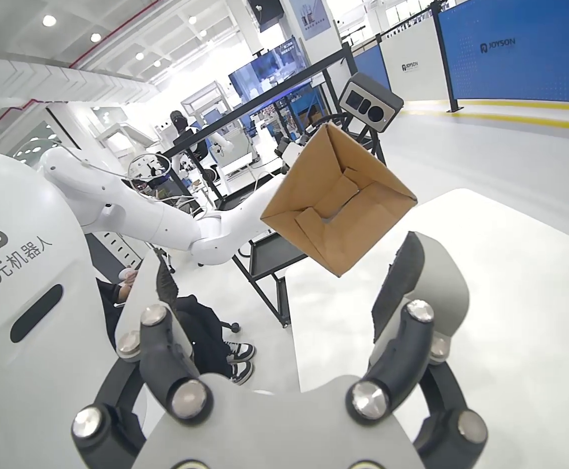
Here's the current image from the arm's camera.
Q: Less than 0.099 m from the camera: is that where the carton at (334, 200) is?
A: nope
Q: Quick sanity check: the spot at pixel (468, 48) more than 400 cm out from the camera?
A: nope
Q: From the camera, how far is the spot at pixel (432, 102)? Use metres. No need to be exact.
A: about 3.57 m
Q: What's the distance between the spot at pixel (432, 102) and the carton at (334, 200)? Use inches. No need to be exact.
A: about 180 in
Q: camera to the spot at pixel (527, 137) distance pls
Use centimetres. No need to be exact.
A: about 188 cm
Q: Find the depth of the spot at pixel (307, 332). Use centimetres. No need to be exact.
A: about 55 cm
